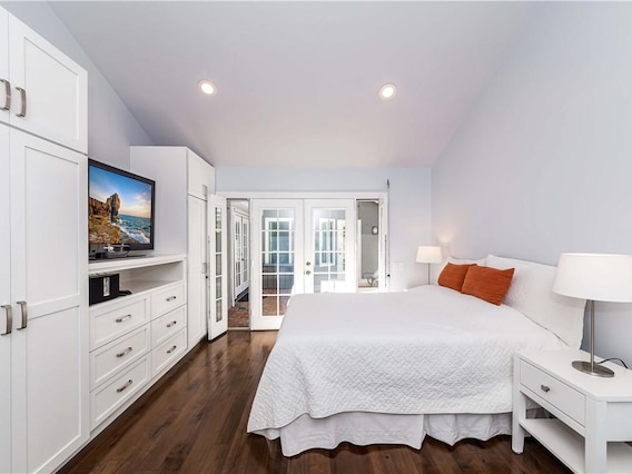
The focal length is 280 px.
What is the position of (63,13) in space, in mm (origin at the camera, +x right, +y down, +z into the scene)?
(-1961, -1734, 2174)

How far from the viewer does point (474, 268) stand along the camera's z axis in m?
2.61

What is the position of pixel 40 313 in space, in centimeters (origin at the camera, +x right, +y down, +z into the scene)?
(-136, 38, 138)

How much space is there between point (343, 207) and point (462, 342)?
2612mm

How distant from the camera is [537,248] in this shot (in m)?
2.32

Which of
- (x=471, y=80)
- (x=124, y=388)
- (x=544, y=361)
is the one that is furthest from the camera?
(x=471, y=80)

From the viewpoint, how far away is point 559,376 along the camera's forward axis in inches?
54.6

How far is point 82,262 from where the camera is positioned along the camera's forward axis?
1631 millimetres

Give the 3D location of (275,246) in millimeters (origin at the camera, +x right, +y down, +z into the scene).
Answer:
(-584, 135, 4041)

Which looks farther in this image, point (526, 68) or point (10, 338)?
point (526, 68)

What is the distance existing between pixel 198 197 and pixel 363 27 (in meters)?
2.38

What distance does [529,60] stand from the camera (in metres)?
2.39

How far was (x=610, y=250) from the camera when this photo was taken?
1.76 m

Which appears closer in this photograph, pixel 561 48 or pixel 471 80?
pixel 561 48

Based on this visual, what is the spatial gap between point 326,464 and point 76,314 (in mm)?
1643

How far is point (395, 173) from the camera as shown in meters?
4.10

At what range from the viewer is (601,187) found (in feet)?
5.96

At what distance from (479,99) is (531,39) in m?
0.69

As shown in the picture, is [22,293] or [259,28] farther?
[259,28]

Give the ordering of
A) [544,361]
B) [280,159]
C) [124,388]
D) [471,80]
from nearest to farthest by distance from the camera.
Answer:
[544,361]
[124,388]
[471,80]
[280,159]

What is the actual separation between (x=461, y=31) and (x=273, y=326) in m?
3.84

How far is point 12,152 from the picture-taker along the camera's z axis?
126 cm

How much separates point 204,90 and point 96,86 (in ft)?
3.09
